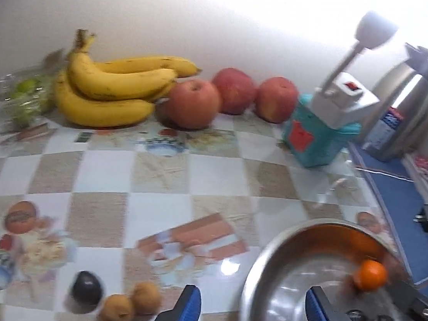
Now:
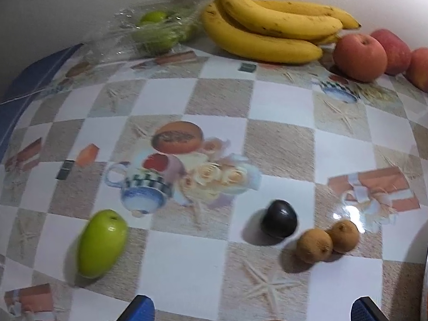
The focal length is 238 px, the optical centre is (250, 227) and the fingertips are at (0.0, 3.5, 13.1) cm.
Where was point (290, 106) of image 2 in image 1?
[110, 173]
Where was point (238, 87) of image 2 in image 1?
[70, 160]
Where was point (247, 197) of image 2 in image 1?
[66, 270]
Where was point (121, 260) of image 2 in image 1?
out of view
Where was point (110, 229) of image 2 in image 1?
out of view
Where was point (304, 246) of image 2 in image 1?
[105, 312]
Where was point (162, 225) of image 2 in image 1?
[11, 299]
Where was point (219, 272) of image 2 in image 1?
out of view
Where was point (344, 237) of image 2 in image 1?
[140, 300]
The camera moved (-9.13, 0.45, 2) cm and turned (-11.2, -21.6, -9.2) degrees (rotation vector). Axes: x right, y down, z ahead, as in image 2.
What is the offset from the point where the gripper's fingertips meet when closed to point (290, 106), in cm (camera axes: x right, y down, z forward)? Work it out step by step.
In image 1: (110, 173)
Lens distortion: too large to triangulate
Depth ≈ 22.5 cm
Right of the camera ≈ 4.3 cm
Down from the camera ≈ -12.7 cm
From the fingertips = (right, down, depth) - fingertips = (4.3, -12.7, 22.5) - (0.0, 3.5, 13.1) = (4.3, -16.2, 9.4) cm
Between the fingers? no
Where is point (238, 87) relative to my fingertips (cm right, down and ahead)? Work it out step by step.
In image 1: (70, 160)
Lens distortion: too large to triangulate
Depth ≈ 23.1 cm
Right of the camera ≈ -1.3 cm
Down from the camera ≈ -15.6 cm
From the fingertips = (right, down, depth) - fingertips = (-1.3, -15.6, 23.1) - (0.0, 3.5, 13.1) = (-1.3, -19.1, 10.0) cm
Between the fingers? no
